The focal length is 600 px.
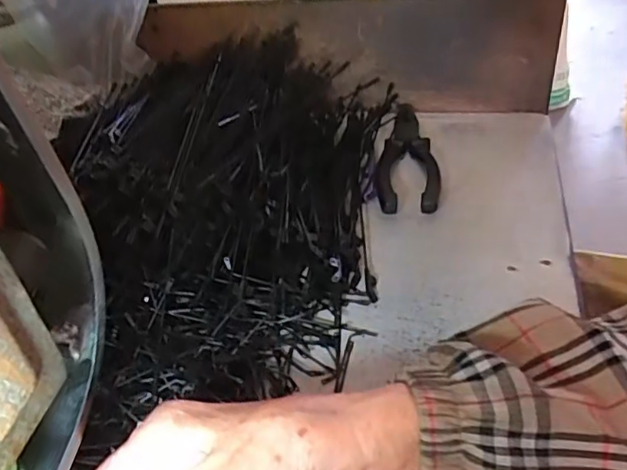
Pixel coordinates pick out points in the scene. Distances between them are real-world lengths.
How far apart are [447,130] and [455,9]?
0.354 ft

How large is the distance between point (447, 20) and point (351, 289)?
0.282 meters

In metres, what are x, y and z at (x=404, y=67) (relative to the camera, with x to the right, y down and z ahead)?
(0.088, -0.163, 0.579)

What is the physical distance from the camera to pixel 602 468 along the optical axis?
22.7cm

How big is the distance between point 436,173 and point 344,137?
0.097 metres

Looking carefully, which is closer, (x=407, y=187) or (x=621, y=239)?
(x=407, y=187)

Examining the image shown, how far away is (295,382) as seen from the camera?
351mm

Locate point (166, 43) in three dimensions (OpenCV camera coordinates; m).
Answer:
(-0.154, -0.200, 0.613)

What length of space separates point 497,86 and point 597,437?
41.4 centimetres

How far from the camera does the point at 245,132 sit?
46.6cm

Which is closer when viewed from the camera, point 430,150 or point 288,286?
point 288,286

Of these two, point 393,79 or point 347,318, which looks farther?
point 393,79

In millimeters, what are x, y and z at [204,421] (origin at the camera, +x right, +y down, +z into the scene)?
(-43, 73, 233)

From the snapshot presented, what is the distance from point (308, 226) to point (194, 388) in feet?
0.464

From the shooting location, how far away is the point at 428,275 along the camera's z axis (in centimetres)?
41.5

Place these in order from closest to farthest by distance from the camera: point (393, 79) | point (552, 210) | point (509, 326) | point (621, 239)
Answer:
point (509, 326) < point (552, 210) < point (393, 79) < point (621, 239)

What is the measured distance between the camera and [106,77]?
0.589 metres

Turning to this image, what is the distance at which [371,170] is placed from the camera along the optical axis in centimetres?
51.3

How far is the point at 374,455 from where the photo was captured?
22.6 centimetres

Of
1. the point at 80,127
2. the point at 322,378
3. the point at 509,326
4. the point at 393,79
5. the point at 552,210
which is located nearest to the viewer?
the point at 509,326

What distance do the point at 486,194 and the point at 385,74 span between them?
0.176 metres

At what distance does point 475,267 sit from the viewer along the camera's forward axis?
418mm

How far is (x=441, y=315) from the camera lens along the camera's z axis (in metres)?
0.389
